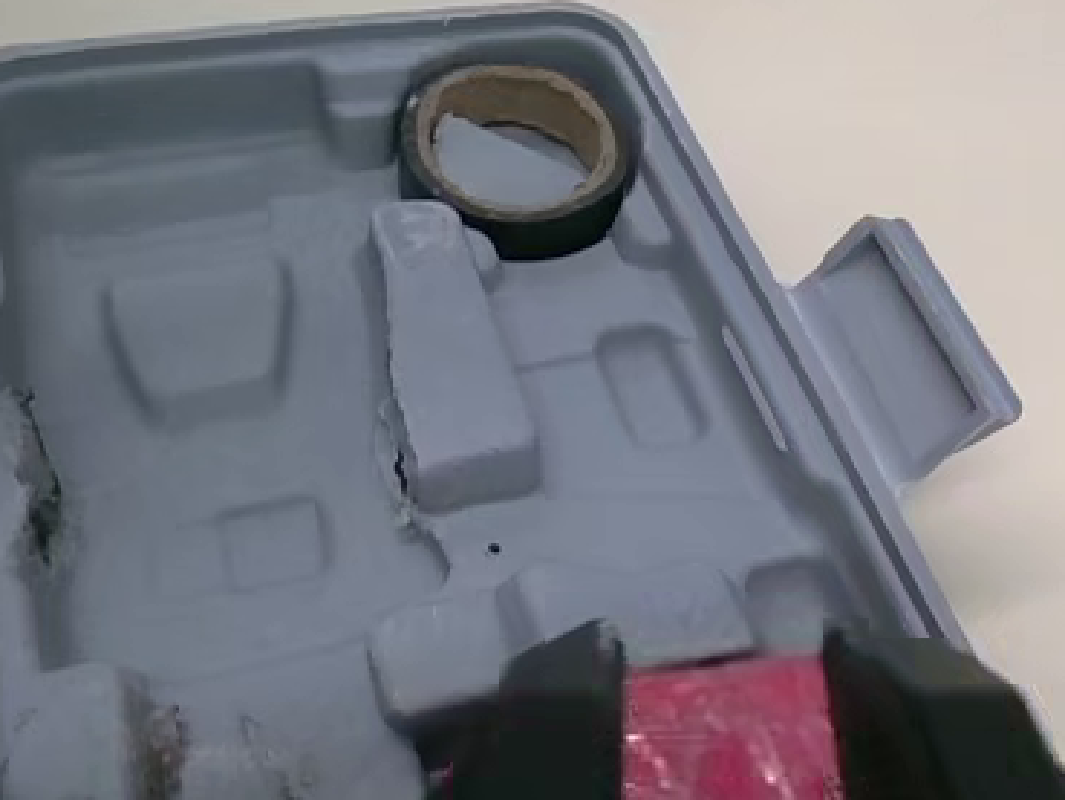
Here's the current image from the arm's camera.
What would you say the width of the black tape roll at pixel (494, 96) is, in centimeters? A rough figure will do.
4 centimeters.
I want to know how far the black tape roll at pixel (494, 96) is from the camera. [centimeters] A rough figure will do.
21 centimeters.
